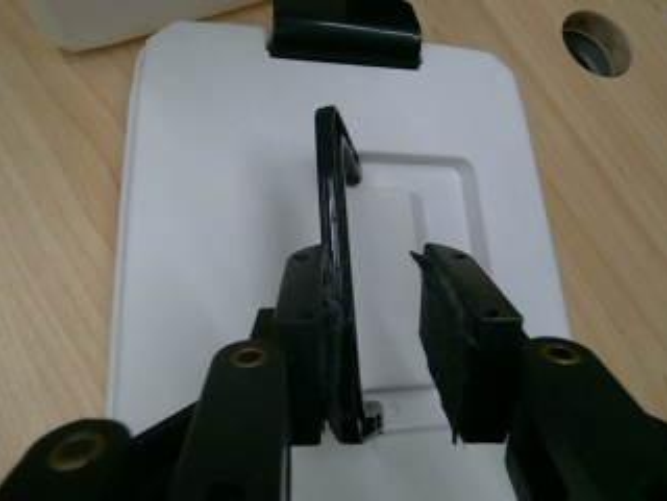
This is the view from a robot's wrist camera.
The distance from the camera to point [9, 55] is 0.197 m.
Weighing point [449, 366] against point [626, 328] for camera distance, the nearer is point [449, 366].
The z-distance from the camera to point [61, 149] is 0.190 m.
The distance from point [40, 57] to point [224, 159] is 0.104 m.
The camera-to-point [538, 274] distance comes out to 0.190 m.
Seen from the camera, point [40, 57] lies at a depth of 0.200 m.
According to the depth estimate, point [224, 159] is 0.174 m from the camera.
